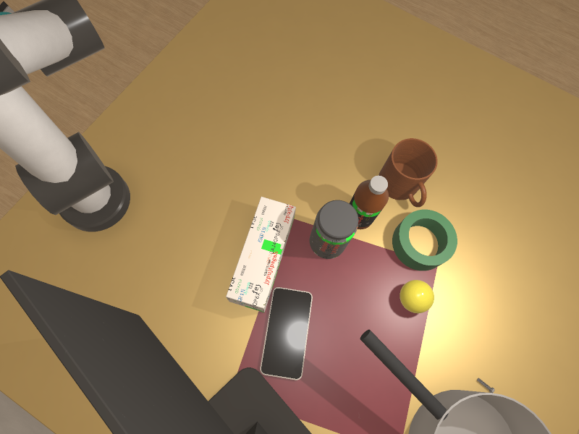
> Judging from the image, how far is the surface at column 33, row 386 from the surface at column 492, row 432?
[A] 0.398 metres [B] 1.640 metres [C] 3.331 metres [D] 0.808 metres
[D]
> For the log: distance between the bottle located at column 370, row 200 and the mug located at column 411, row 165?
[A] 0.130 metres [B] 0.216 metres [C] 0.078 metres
[B]
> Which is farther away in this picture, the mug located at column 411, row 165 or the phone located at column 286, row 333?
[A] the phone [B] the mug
[B]
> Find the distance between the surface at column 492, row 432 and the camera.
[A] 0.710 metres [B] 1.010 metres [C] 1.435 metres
[A]
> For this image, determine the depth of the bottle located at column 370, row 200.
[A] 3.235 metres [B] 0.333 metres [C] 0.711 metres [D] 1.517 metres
[C]
